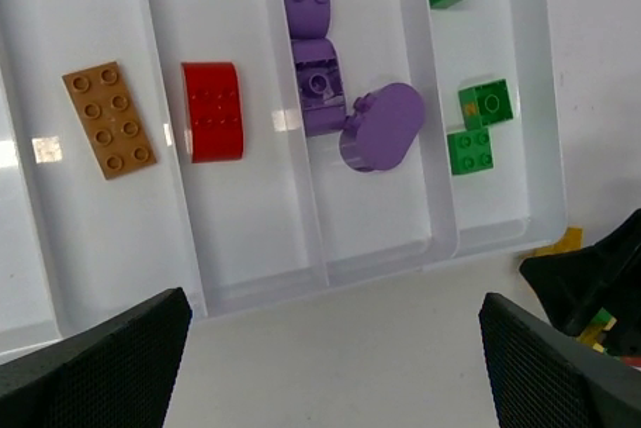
how wide would u say the orange-brown brick is
Give it in millimeters. Format: JSON
=> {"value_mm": 31}
How long is the orange-brown brick at its longest point? Give it in millimeters. Format: JSON
=> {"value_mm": 64}
Give the depth of the orange-brown brick relative to the camera. Give it in millimeters. Format: JSON
=> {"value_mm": 323}
